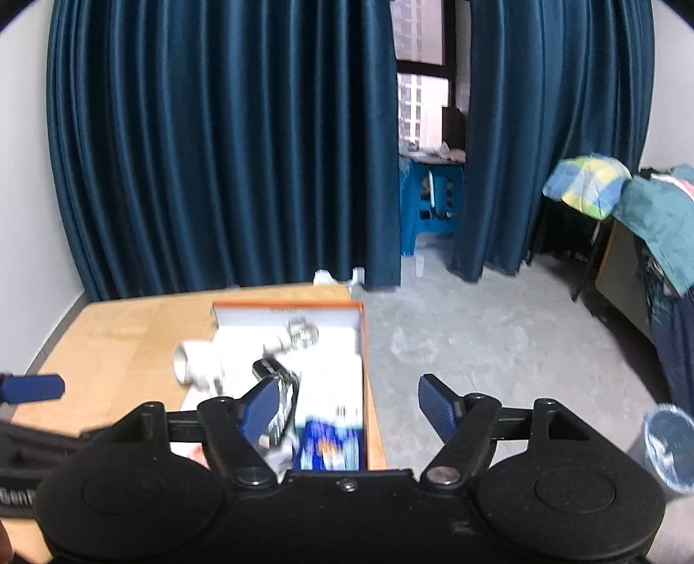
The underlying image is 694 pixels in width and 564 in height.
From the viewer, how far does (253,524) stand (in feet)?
0.139

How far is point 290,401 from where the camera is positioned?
1.077 feet

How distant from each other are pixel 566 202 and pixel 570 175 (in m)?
0.150

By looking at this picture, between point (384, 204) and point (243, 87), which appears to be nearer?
point (243, 87)

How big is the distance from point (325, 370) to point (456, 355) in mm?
692

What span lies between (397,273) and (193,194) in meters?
0.796

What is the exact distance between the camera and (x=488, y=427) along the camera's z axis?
0.073 m

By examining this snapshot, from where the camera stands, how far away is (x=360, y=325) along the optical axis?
45.1cm

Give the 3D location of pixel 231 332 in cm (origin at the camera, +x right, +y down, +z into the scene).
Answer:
(-17.8, 4.2, 46.4)

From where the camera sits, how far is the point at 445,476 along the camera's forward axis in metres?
0.055

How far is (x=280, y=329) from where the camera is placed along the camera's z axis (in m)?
0.464

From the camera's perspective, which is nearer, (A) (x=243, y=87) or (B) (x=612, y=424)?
(B) (x=612, y=424)

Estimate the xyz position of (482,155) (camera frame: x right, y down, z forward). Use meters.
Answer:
(0.481, -0.537, 1.012)

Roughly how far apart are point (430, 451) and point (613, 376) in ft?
2.340

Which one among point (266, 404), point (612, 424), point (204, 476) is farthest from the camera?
point (612, 424)

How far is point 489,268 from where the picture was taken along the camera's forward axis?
1.391 meters

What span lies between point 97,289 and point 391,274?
3.922 feet

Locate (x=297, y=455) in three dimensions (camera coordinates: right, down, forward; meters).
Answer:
(-0.044, 0.126, 0.247)

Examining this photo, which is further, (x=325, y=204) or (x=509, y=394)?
(x=325, y=204)

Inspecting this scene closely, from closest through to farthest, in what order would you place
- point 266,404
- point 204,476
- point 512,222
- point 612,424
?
point 204,476
point 266,404
point 612,424
point 512,222

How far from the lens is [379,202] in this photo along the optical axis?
103.5cm

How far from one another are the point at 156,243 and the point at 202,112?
1.634 ft

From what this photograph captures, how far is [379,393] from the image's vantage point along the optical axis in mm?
843
